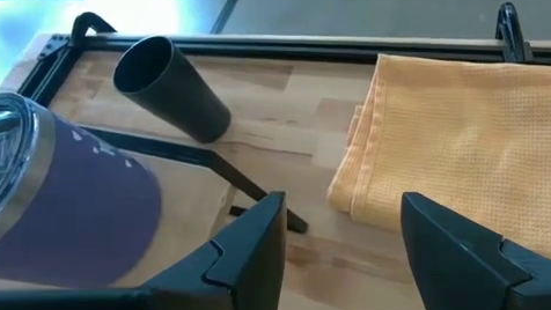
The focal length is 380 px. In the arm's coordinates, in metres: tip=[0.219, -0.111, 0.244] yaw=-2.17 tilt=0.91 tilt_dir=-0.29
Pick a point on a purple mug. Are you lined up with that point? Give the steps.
Purple mug: at (43, 202)
Spot straight below the gripper: (437, 300)
Gap right in the picture ≈ -0.176 m
Gap up in the picture ≈ 0.030 m
Picture right, in the arm's axes = (cos(yaw), sin(yaw)) = (cos(-2.17), sin(-2.17)) = (-0.564, -0.826)
Picture up, in the arm's axes = (-sin(yaw), cos(yaw)) = (0.826, -0.564)
Move = gap right · picture right + gap up · picture up = -0.176 · (-0.564, -0.826) + 0.030 · (0.826, -0.564) = (0.124, 0.128) m
Target = tip + move = (0.219, -0.111) + (0.124, 0.128) = (0.343, 0.017) m
Distance to move = √(0.124² + 0.128²) = 0.178 m
Lined up (within 0.02 m)? 0.178 ≥ 0.02, so no
